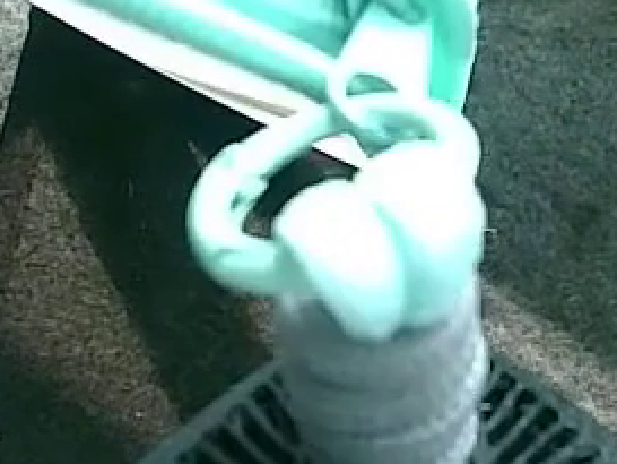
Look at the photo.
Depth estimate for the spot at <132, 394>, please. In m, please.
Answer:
I'd say 0.283 m.
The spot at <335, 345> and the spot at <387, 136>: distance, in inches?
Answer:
Straight line: 0.8 in.
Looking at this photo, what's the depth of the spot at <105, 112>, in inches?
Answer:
12.0 in.
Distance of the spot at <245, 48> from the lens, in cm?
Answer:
It's roughly 10.1 cm from the lens.
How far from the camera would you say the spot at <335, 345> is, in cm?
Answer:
9.2 cm.
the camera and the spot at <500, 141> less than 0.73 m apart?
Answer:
Yep
